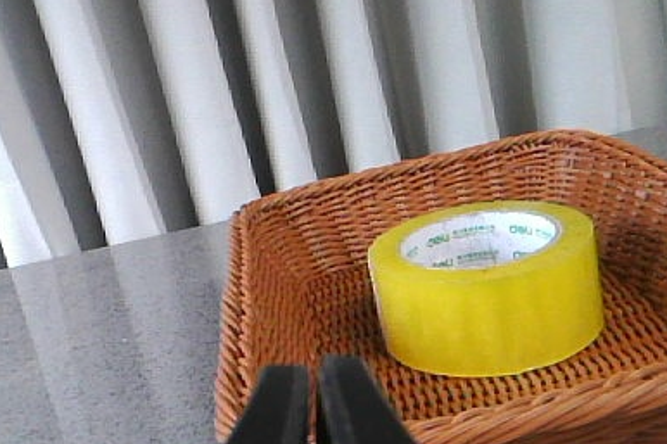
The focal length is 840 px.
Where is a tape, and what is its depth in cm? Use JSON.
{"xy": [486, 285], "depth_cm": 37.8}
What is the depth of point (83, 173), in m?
0.803
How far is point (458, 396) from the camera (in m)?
0.386
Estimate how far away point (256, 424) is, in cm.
9.4
